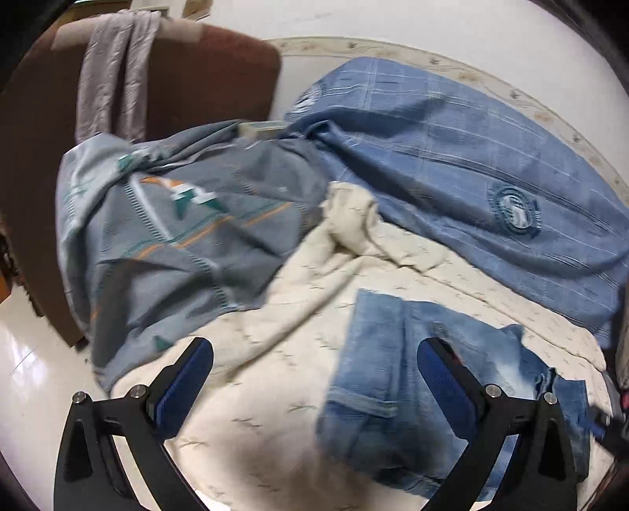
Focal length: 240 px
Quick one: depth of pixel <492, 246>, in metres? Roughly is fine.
Depth: 0.40 metres.
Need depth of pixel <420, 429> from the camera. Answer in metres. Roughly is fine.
I'd estimate 0.14 metres.
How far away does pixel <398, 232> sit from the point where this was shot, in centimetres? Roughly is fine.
Looks like 46 centimetres.
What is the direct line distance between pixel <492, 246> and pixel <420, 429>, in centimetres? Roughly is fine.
roughly 43 centimetres
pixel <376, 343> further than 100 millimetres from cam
yep
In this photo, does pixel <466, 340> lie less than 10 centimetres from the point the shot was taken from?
nope
